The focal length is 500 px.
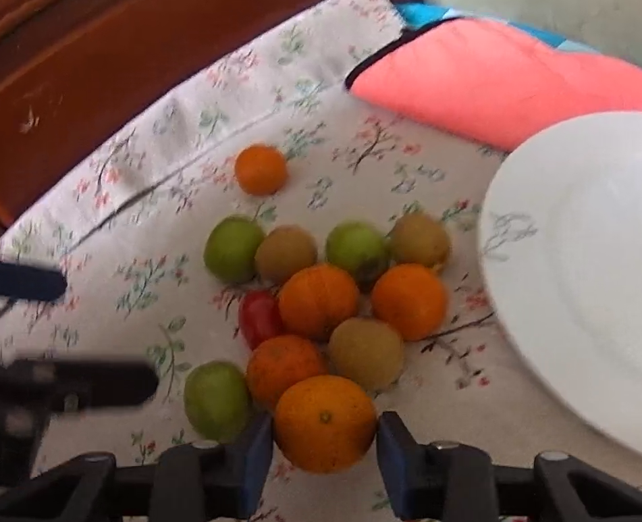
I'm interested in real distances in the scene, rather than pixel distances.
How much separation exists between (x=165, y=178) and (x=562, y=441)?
297 mm

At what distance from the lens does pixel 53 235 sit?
1.053 ft

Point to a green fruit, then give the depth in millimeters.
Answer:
(215, 400), 184 millimeters

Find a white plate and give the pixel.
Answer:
[633, 254]

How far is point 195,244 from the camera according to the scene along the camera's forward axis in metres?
0.28

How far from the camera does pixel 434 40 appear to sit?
0.31 meters

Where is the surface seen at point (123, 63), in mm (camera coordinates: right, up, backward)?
(-144, 148, -331)

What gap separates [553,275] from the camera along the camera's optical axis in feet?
0.65

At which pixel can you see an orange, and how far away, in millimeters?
[325, 423], 128 millimeters

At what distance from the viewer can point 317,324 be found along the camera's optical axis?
20.0 cm

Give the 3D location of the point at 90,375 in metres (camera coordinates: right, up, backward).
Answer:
(-0.072, -0.035, -0.143)

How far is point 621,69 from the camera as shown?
26.6 cm

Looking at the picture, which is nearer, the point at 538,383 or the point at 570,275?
the point at 538,383

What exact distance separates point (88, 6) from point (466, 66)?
0.26m

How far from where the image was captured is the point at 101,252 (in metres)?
0.31

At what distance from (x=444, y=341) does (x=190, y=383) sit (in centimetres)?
10.5

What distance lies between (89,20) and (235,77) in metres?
0.12

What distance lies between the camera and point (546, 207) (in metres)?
0.22

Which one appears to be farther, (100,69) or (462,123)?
(100,69)

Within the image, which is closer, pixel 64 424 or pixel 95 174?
pixel 64 424
